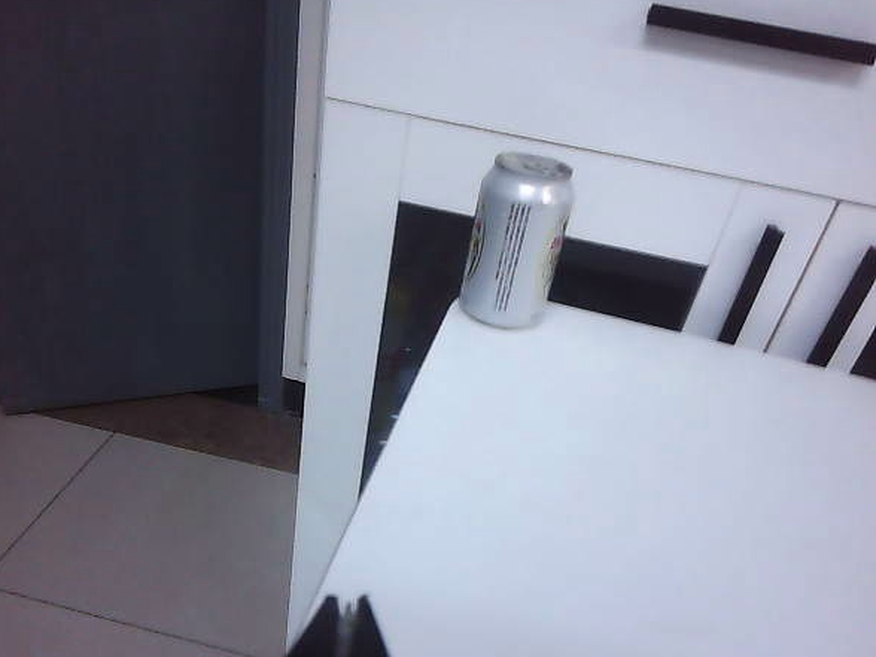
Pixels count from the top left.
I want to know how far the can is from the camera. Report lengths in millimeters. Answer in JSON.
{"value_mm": 459}
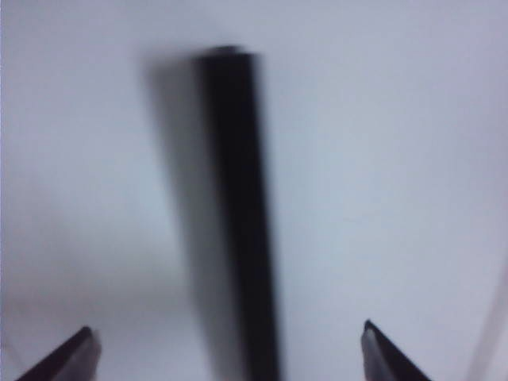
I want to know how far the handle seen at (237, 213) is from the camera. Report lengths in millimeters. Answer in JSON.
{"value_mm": 103}
